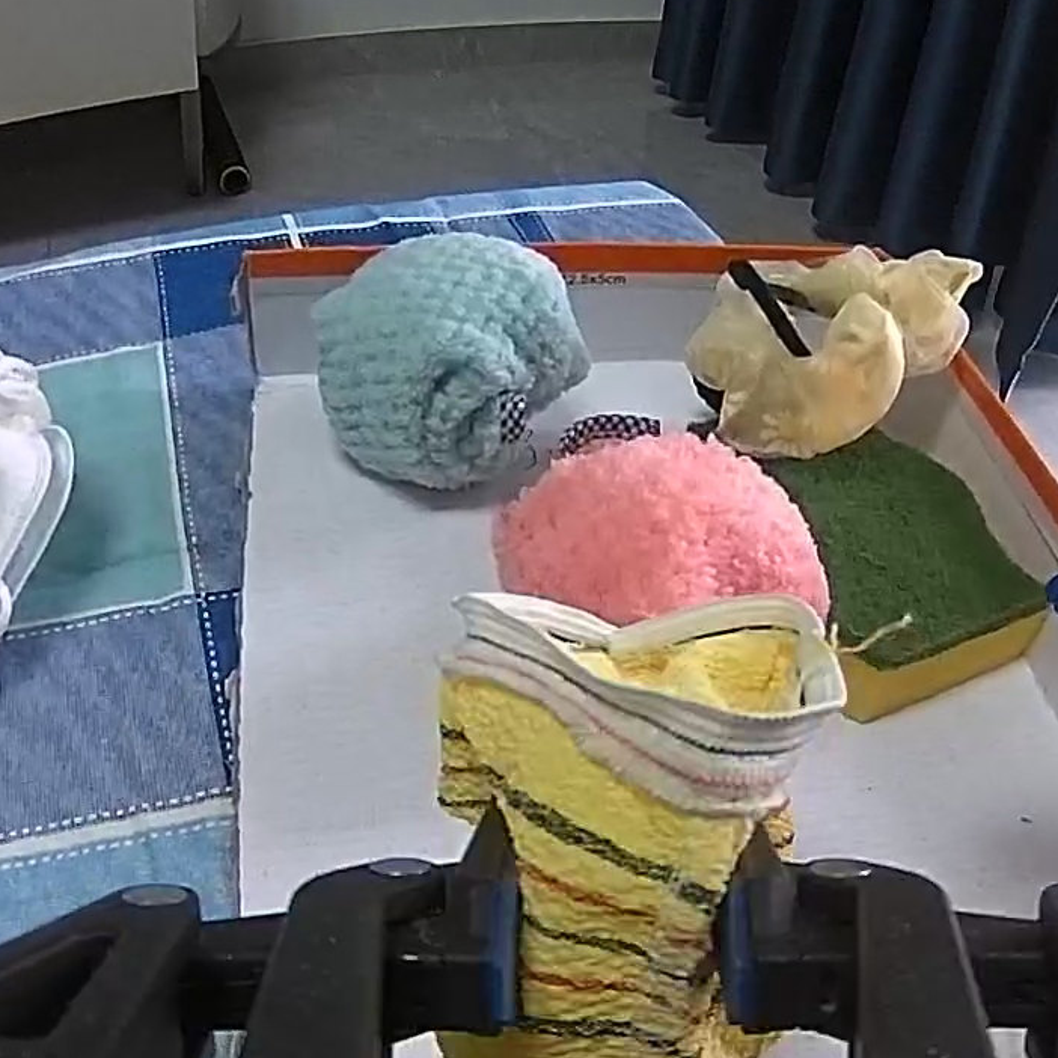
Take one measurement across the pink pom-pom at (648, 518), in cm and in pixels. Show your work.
Real size: about 7.4 cm
Edges: (495, 523), (802, 514)
Apparent size = sqrt((802 - 495)^2 + (523 - 514)^2) = 307 px
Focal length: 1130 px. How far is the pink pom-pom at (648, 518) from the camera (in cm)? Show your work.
Depth = focal length * real size / apparent size = 1130 * 7.4 / 307 = 27.2 cm
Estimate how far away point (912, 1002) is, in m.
0.078
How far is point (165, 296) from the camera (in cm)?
41.5
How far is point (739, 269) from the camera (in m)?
0.313
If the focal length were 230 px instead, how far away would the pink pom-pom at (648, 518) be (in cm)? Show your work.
Depth = focal length * real size / apparent size = 230 * 7.4 / 307 = 5.5 cm
